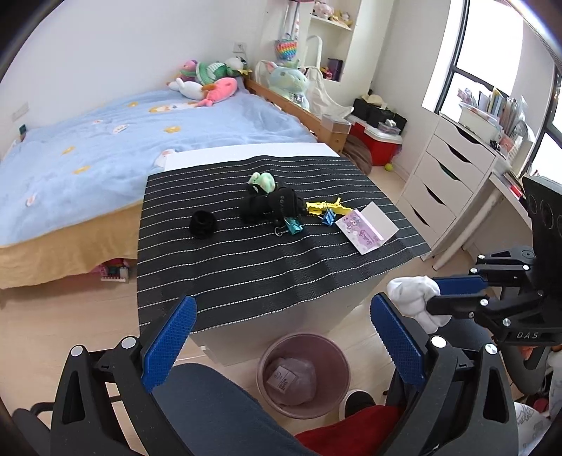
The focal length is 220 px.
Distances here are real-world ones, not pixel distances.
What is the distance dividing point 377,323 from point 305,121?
69.9cm

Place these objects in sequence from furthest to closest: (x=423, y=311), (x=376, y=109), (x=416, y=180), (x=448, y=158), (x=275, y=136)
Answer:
(x=376, y=109)
(x=416, y=180)
(x=448, y=158)
(x=275, y=136)
(x=423, y=311)

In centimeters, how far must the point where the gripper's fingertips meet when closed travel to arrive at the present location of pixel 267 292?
9.6

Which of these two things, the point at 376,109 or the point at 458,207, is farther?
the point at 376,109

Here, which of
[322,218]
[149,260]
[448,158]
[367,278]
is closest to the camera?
[149,260]

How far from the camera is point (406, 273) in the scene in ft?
3.00

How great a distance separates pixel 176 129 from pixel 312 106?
3.265 feet

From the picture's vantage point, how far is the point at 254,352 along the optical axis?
523 millimetres

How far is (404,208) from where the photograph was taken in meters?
1.05

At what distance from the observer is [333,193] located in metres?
0.36

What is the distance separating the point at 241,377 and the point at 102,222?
1.924ft

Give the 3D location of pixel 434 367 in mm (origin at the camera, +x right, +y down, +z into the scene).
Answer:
(52, 45, 51)

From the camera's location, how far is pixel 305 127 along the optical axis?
625 millimetres

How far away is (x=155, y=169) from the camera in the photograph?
45.2 centimetres

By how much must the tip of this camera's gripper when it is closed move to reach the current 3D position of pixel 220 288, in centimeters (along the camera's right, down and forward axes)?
(-6.6, 1.9, 8.6)

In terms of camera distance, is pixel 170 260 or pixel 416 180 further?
pixel 416 180

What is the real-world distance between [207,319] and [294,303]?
0.298 feet

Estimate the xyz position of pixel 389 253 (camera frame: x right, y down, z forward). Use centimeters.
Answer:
(15.4, 2.2, 28.8)

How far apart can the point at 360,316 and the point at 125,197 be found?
0.84 metres

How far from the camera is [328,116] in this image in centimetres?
51.6

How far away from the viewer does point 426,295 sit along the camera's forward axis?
0.14 m

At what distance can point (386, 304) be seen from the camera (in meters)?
0.09

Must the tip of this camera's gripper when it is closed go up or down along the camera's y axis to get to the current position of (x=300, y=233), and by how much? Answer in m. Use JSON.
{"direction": "up", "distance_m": 0.041}

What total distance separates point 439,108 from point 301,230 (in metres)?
1.90

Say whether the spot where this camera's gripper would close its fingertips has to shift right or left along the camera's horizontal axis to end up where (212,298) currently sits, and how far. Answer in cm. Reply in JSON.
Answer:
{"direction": "left", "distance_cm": 7.2}

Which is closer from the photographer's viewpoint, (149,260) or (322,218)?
(149,260)

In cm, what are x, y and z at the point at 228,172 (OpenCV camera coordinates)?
(-9.7, -11.7, 36.3)
